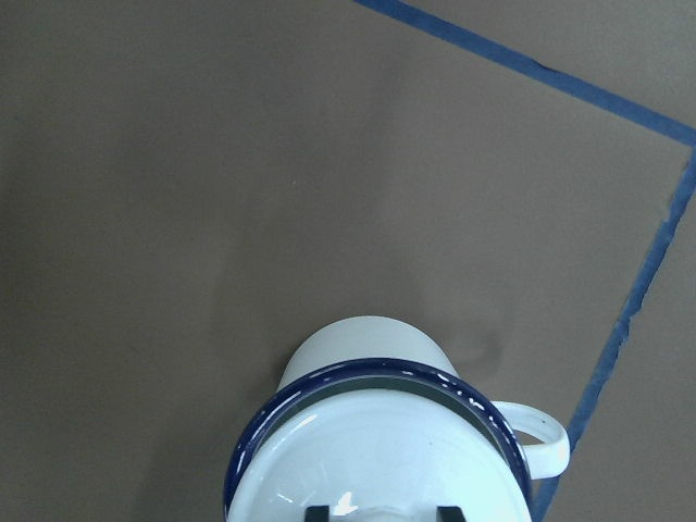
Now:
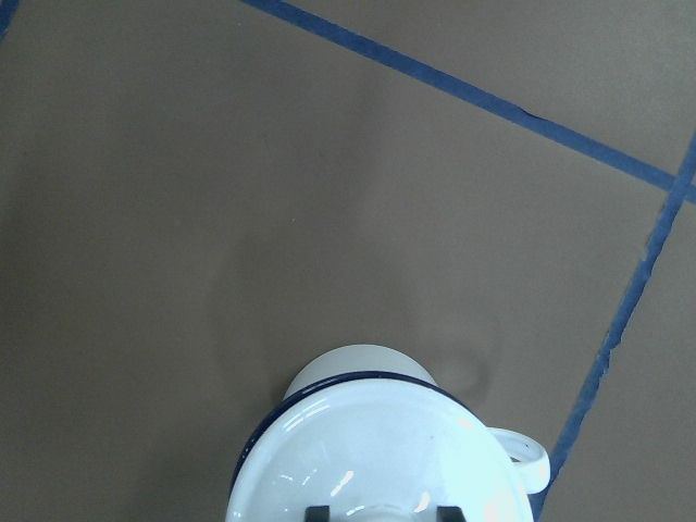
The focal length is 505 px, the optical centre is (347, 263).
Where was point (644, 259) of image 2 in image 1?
[666, 220]
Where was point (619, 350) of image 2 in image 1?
[639, 317]
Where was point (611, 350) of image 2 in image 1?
[631, 317]
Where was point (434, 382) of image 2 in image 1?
[443, 352]
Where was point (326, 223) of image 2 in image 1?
[328, 186]
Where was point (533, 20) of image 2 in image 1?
out of view
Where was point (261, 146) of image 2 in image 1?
[258, 105]
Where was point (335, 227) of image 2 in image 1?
[337, 191]
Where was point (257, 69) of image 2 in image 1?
[252, 23]
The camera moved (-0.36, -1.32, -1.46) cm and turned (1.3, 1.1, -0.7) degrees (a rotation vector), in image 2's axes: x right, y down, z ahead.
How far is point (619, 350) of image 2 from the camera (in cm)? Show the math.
Same point in image 1: (639, 317)
Lens distortion: small
Corrected for the turn = (639, 317) rotated by (-1.3, -1.1, 0.7) degrees = (626, 331)
Parallax in y = 331 − 350 = -19 px
Pixels from centre = 331 − 263 = 68 px
Depth = (focal length × move down − pixels from centre × move ahead) / parallax = (505 × (-1.32) − 68 × (-1.46)) / (-19) = (-666.6 − (-99.28)) / (-19) = -567.32 / (-19) = 29.9 cm
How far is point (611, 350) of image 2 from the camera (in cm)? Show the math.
Same point in image 1: (631, 317)
Lens distortion: small
Corrected for the turn = (631, 317) rotated by (-1.3, -1.1, 0.7) degrees = (618, 331)
Parallax in y = 331 − 350 = -19 px
Pixels from centre = 331 − 263 = 68 px
Depth = (focal length × move down − pixels from centre × move ahead) / parallax = (505 × (-1.32) − 68 × (-1.46)) / (-19) = (-666.6 − (-99.28)) / (-19) = -567.32 / (-19) = 29.9 cm
